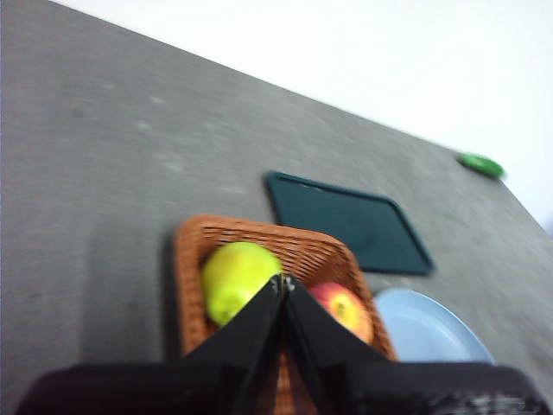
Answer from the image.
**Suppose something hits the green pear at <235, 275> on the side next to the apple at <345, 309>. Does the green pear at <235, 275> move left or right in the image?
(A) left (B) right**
A

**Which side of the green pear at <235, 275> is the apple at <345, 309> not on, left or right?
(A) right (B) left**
B

